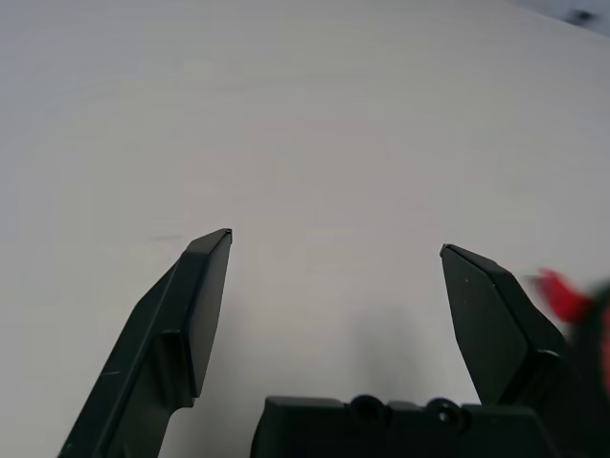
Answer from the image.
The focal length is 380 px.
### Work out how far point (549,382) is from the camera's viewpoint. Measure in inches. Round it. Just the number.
3

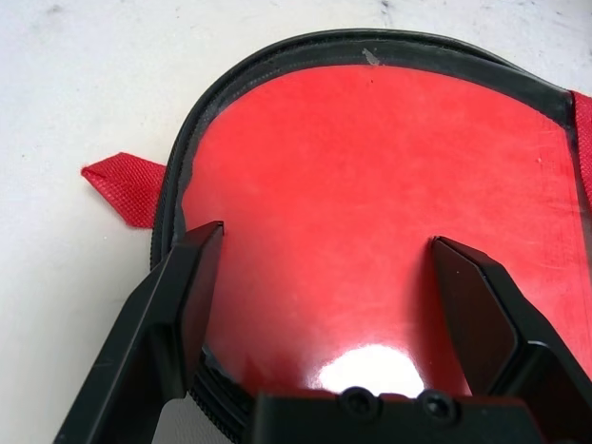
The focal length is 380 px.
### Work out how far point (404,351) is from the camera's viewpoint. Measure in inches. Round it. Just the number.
5

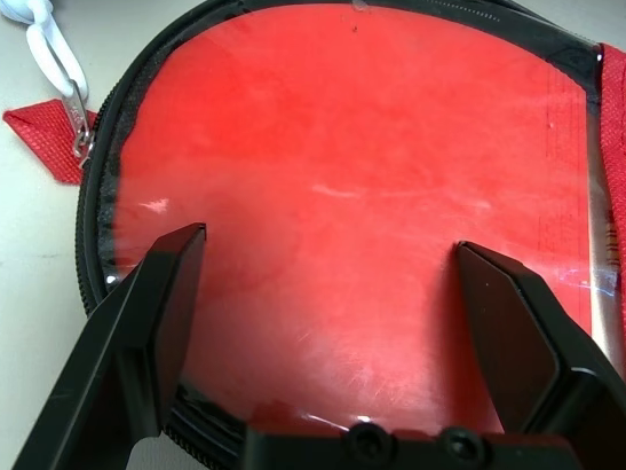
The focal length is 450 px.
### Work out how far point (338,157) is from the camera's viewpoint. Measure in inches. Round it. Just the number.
6

